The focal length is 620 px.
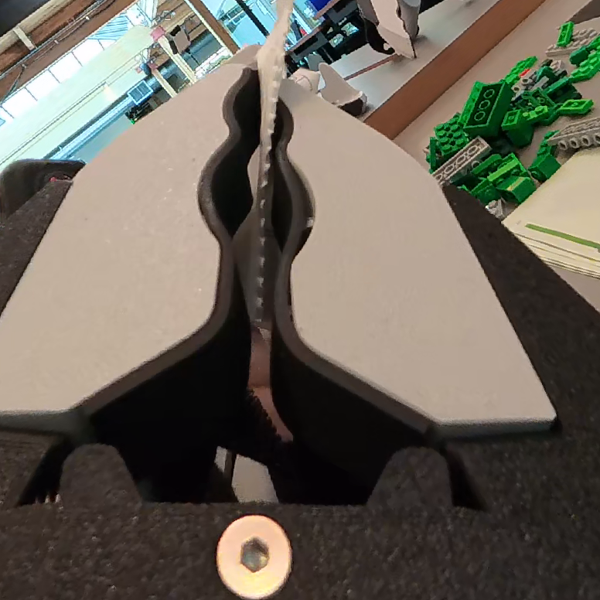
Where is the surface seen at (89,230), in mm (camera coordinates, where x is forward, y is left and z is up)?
(85, 29, 10)

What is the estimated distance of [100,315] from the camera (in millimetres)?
76

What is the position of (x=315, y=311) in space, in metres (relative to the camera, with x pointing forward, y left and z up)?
(0.078, -0.001, 0.000)

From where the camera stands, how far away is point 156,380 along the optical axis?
0.071 metres

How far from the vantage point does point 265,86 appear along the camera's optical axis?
0.112 meters

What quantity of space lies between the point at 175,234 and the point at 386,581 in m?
0.048

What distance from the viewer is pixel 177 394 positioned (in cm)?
7.3

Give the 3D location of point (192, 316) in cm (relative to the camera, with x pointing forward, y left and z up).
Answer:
(7.6, 1.3, -0.1)

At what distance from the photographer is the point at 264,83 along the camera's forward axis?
0.368 feet

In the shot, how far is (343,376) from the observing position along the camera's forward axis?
72 millimetres

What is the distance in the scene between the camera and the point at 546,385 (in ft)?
0.242

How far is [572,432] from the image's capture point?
2.77 inches

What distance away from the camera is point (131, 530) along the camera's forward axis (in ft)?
0.188
